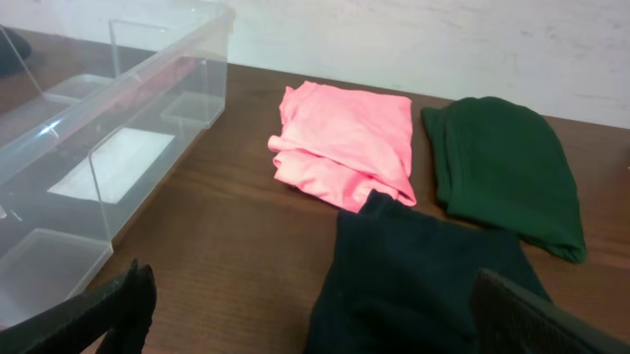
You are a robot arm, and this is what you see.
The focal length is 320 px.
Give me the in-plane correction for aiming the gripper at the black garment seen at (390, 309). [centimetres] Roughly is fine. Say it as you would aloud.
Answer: five centimetres to the right; eleven centimetres down
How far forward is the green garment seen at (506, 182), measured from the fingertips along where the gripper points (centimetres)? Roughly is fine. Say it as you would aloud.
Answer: twenty-four centimetres
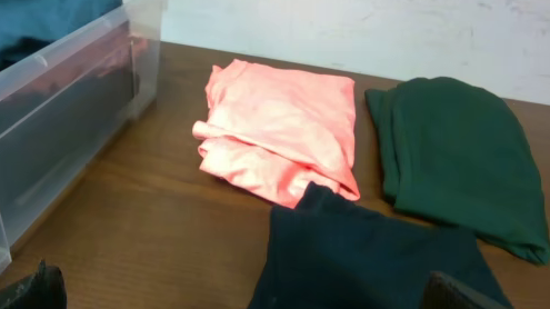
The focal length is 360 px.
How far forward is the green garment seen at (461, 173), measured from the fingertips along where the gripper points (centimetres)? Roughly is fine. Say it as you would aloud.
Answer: twenty-four centimetres
